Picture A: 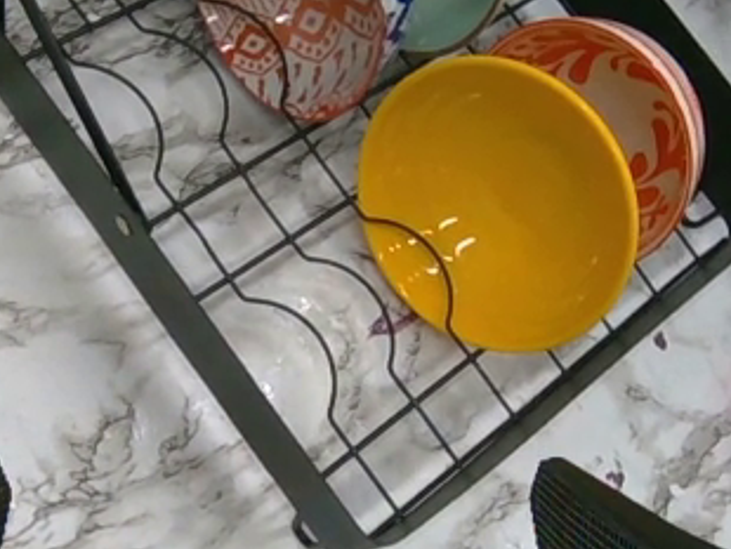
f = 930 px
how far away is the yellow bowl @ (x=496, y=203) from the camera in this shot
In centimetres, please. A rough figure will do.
40 cm
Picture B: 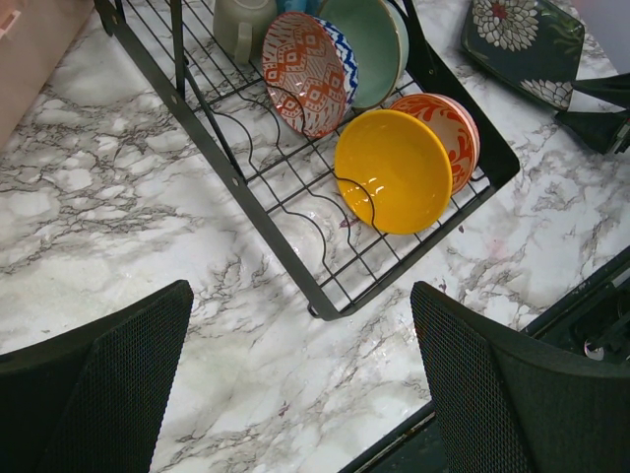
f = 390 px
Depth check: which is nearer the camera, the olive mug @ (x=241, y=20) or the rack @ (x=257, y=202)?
The rack
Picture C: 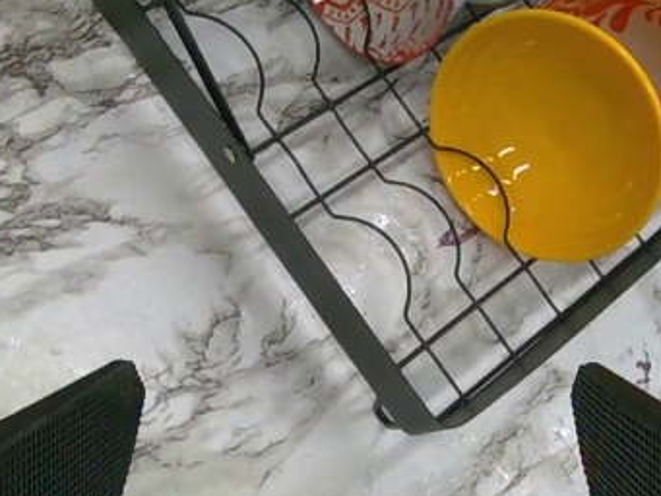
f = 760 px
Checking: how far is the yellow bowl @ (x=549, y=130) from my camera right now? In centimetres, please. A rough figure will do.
37 cm
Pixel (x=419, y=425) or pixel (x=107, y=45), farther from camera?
Pixel (x=107, y=45)
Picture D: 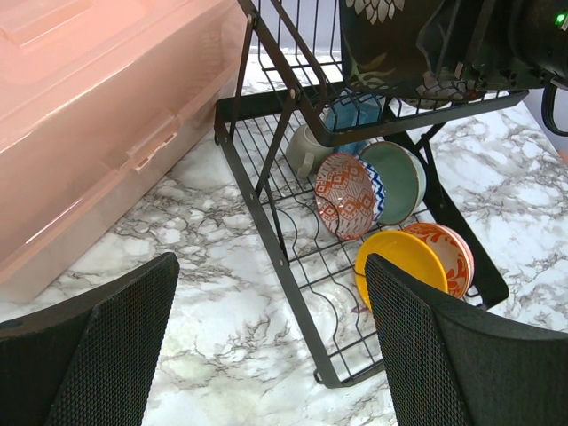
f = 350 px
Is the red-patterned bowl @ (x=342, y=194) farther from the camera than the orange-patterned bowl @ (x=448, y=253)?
Yes
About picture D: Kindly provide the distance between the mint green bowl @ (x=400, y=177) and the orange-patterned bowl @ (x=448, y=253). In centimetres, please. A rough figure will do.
12 cm
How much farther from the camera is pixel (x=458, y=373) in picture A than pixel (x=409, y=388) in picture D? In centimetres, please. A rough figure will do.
33 cm
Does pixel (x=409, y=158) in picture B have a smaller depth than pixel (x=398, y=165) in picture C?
Yes
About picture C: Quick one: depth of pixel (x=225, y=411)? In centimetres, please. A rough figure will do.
37 cm
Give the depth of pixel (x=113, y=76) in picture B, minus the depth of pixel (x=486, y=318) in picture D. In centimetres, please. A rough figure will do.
32 cm
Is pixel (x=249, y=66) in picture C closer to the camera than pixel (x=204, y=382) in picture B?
No
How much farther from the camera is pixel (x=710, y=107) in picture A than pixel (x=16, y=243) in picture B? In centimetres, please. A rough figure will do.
13 cm
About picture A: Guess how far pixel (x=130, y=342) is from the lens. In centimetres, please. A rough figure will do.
39 cm
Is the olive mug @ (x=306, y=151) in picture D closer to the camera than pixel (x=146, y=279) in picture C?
No
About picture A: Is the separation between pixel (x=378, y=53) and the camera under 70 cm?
Yes
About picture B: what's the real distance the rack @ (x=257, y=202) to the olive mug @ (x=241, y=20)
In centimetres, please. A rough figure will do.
19 cm
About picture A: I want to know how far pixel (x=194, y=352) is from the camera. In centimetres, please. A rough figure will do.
36 cm
